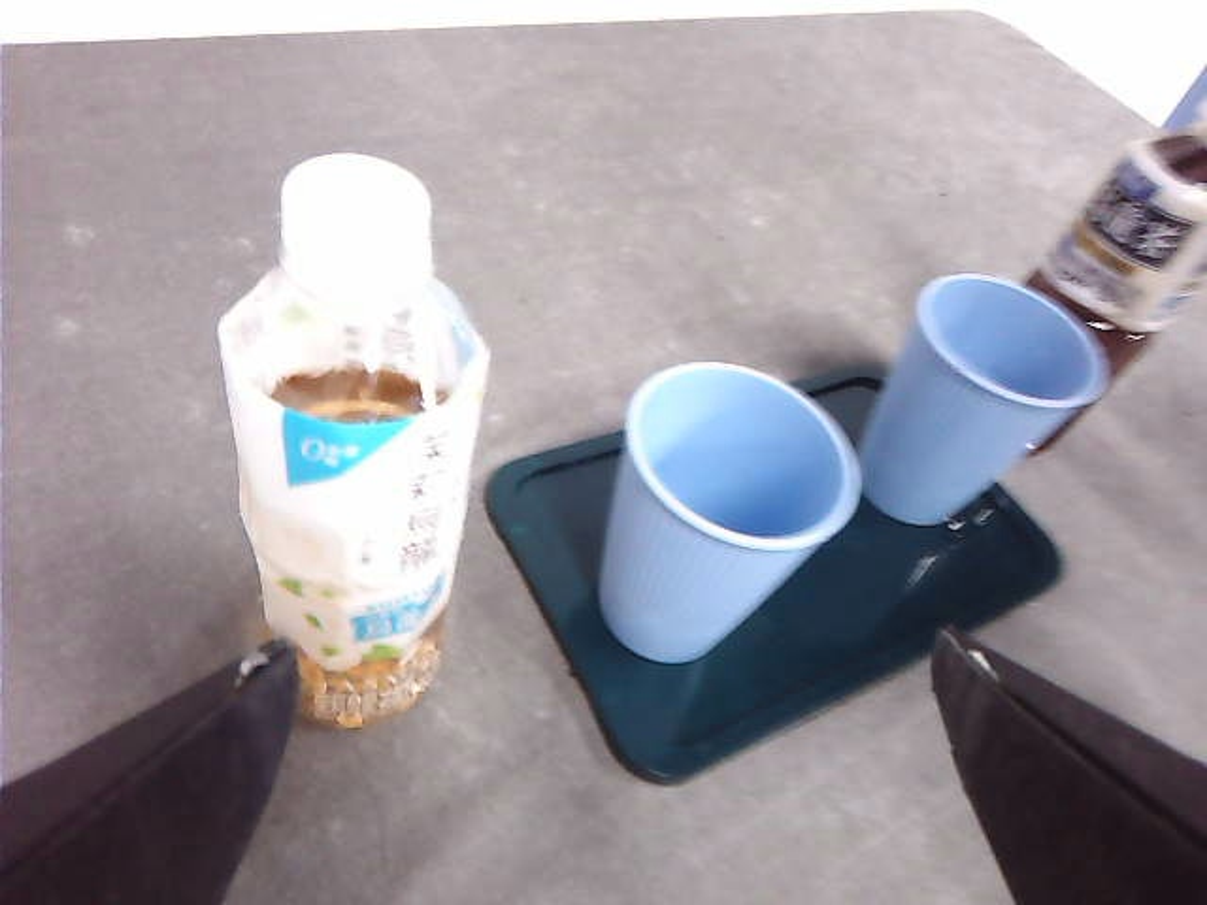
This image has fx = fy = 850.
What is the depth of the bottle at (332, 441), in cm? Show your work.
Physical size ~ 5.8 cm
Endpoints: (239, 453), (475, 424)
Size in pixels = sqrt((475 - 239)**2 + (453 - 424)**2) = 238 px
Depth = focal length * physical size / size in pixels = 850 * 5.8 / 238 = 20.7 cm
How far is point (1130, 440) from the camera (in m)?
0.53
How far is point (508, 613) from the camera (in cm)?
36.1
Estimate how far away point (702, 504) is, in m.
0.36
